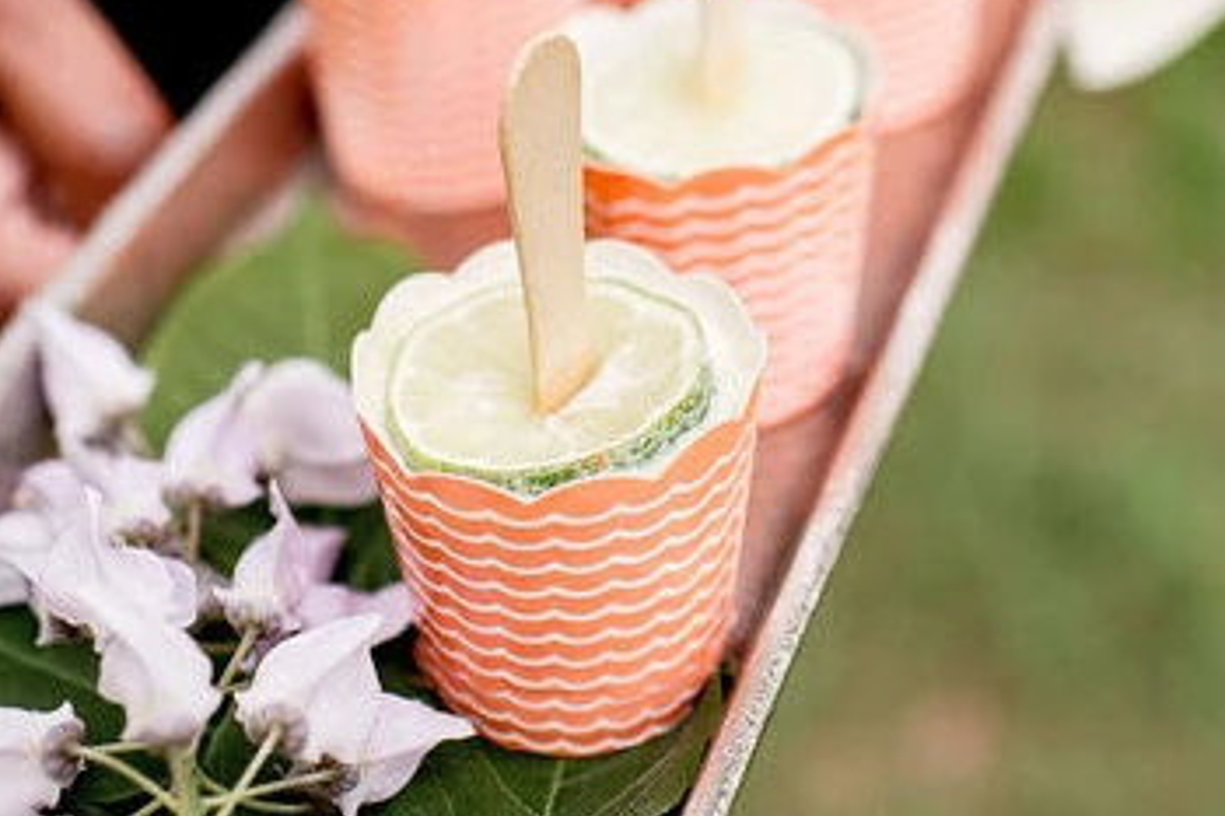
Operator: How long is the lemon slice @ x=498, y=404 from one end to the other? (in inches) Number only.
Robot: 2
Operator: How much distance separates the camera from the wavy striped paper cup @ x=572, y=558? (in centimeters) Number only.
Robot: 54
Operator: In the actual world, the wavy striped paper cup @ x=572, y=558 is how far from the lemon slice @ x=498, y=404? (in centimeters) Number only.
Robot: 3
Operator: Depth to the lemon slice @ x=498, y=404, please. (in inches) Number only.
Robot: 22
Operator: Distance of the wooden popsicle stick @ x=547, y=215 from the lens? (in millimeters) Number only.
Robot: 534
